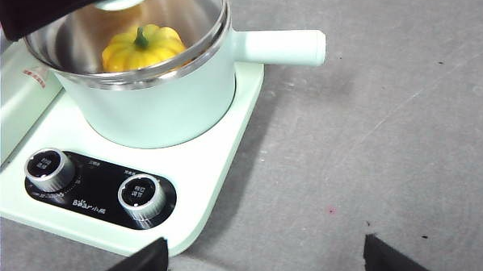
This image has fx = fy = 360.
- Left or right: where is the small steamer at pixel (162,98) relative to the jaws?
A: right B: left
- B
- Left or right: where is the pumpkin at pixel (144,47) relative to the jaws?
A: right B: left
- B
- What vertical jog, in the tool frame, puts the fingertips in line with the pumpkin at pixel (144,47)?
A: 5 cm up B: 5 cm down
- A
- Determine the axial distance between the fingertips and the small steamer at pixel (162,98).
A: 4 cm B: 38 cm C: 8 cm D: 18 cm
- D
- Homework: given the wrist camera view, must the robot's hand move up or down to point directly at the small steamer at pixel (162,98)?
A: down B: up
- B
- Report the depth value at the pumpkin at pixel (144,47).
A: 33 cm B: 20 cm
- A
